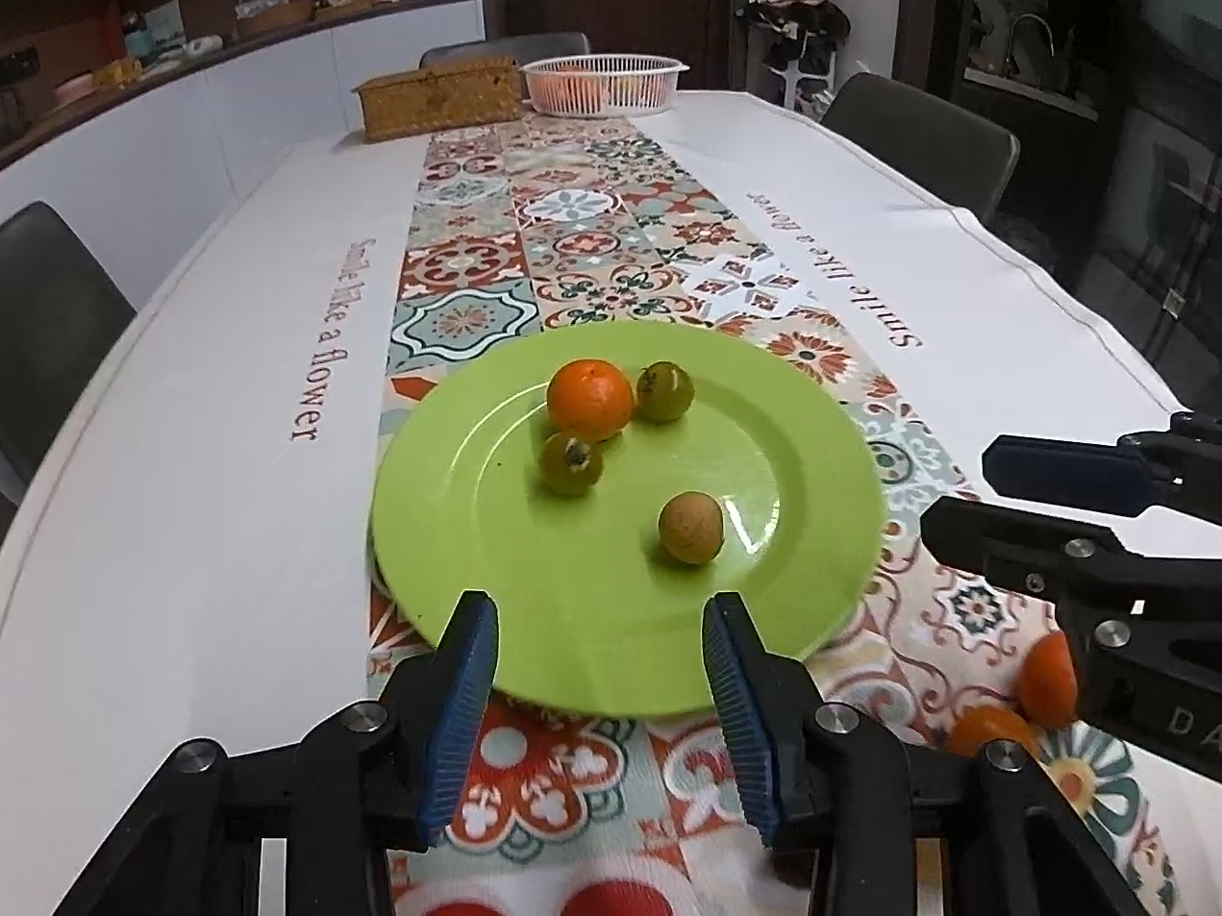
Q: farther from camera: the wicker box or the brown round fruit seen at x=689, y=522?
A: the wicker box
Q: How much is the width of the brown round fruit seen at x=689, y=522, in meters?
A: 0.024 meters
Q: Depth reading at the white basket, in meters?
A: 0.756 meters
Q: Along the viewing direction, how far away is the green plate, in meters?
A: 0.215 meters
